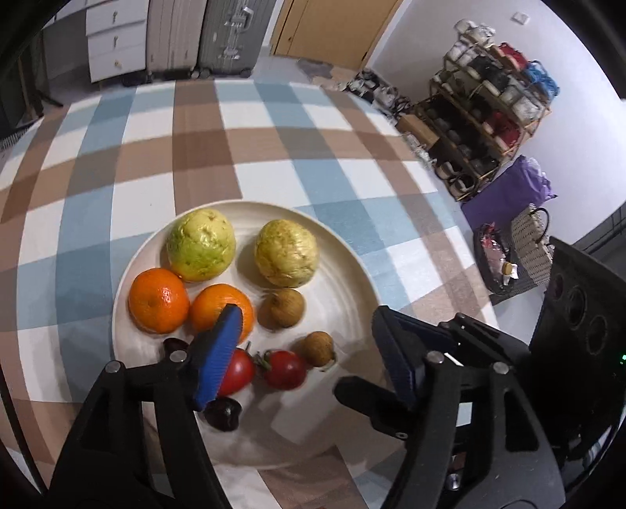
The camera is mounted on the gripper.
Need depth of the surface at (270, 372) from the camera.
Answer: 159 mm.
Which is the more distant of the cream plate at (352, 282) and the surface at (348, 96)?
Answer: The surface at (348, 96).
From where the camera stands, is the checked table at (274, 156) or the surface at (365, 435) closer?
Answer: The surface at (365, 435).
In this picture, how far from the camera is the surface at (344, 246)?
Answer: 230 mm.
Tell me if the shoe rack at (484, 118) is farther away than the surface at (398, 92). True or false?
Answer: False.
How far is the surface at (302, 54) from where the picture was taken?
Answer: 1795 mm.
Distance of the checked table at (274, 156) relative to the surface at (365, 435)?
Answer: 343 mm.
